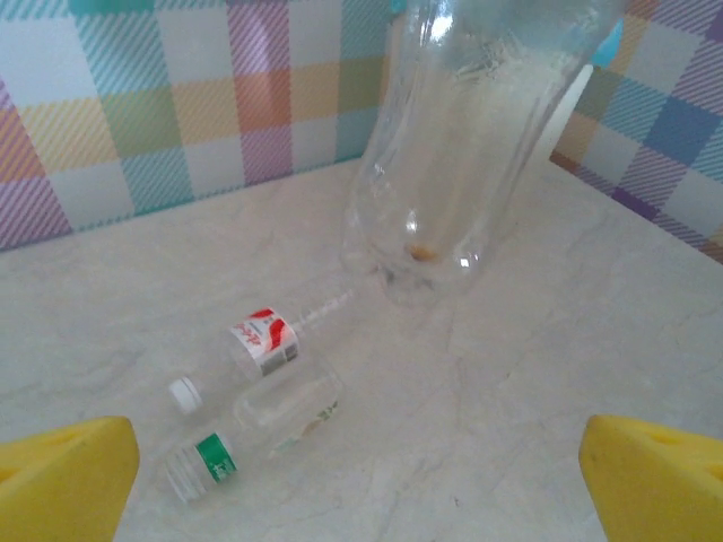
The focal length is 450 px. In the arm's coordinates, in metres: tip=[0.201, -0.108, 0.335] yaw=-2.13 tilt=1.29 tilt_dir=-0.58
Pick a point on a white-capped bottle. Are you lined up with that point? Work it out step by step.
White-capped bottle: pixel (279, 411)
Where the gripper would land if lowered vertically: below the image
Gap right in the image ≈ -0.046 m
Gap up in the image ≈ 0.158 m
Image right, in the arm's axes = (cos(yaw), sin(yaw)) = (cos(-2.13), sin(-2.13)) = (-0.531, -0.848)
Image up, in the arm's axes = (-sin(yaw), cos(yaw)) = (0.848, -0.531)
Move = gap right * image right + gap up * image up = -0.046 * (-0.531, -0.848) + 0.158 * (0.848, -0.531) = (0.158, -0.045) m
Target = tip + move = (0.201, -0.108) + (0.158, -0.045) = (0.359, -0.153) m
Distance to move = sqrt(0.158^2 + (-0.045)^2) = 0.164 m
Lined up (within 0.02 m)? 0.164 >= 0.02, so no
